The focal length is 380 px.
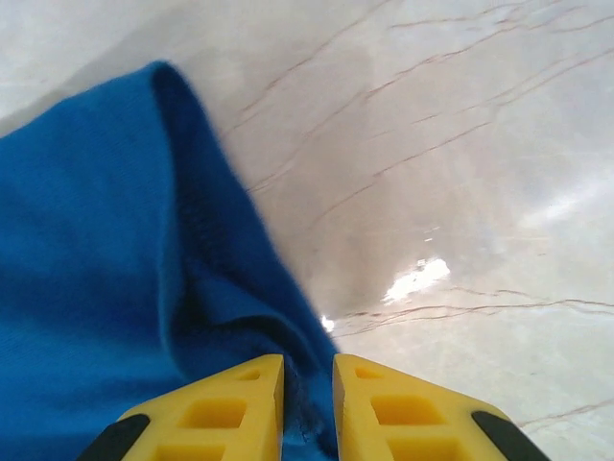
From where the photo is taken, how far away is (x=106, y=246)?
3.74 inches

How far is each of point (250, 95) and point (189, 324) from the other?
0.060 metres

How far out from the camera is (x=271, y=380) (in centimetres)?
7.6

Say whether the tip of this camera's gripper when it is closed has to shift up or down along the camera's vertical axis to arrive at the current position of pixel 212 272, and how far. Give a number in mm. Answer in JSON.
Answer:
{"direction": "up", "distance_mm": 25}

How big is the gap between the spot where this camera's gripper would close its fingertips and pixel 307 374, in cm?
1.2

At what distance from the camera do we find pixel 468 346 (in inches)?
4.30

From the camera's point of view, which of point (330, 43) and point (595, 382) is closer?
point (330, 43)

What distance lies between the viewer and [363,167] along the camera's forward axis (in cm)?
9.2

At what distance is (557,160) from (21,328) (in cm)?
14.5

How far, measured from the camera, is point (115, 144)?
8.7cm

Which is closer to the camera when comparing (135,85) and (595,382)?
(135,85)

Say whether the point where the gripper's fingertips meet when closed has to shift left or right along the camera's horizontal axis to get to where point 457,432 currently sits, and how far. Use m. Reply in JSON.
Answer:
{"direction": "right", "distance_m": 0.022}

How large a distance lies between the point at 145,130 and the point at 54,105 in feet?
0.075

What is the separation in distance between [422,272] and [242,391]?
5.6 centimetres

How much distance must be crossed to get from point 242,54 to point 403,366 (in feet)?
0.312

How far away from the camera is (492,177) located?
0.093m

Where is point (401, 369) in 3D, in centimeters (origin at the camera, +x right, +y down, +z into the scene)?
(3.0, 4.1, 11.2)

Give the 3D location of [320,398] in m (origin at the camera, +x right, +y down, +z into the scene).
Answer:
(0.005, 0.046, 0.105)

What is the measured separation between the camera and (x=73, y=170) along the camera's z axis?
0.088 metres

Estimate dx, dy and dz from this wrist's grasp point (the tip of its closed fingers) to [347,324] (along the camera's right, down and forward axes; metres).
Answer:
(0.011, -0.009, 0.014)

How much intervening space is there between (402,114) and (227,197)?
4.6 cm

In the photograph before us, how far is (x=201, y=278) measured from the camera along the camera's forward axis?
0.097 m

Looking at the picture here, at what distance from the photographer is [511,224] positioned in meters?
0.097

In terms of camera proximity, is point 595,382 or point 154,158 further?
point 595,382

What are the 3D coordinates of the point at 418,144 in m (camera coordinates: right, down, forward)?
(0.028, -0.021, 0.090)
